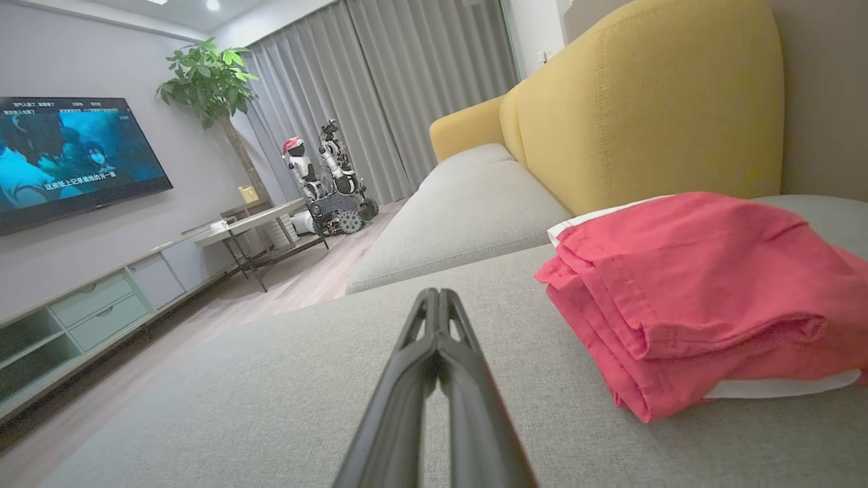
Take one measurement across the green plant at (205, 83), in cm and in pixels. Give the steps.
True size ≈ 71.9 cm
Edges: (162, 98), (244, 71)
Apparent size = √((244 - 162)² + (98 - 71)²) = 86 px
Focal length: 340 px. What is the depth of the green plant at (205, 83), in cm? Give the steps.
Depth = focal length × true size / apparent size = 340 × 71.9 / 86 = 284.3 cm
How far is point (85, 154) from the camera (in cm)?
205.9
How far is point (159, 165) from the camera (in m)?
2.530
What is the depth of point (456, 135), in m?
2.809
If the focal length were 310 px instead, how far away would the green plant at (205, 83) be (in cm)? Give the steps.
Depth = focal length × true size / apparent size = 310 × 71.9 / 86 = 259.2 cm
